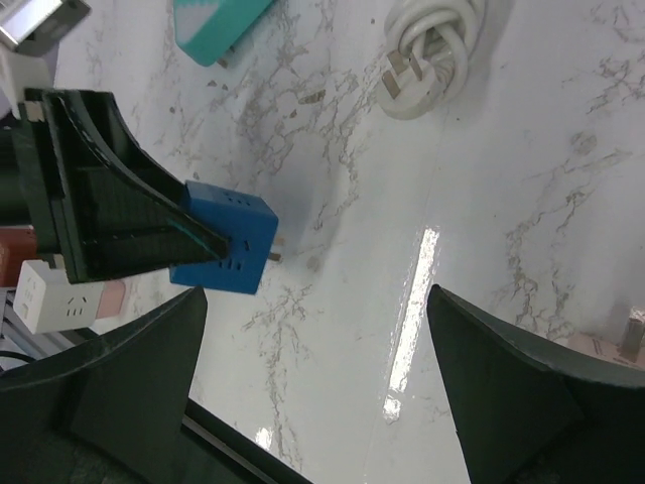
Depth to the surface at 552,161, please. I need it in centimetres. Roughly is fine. 23 centimeters.
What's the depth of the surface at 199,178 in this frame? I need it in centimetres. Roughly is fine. 39 centimeters.
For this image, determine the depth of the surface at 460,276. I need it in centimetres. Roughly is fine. 25 centimeters.
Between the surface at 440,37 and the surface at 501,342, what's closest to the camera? The surface at 501,342.
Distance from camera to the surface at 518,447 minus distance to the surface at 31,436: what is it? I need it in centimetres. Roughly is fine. 2 centimeters.
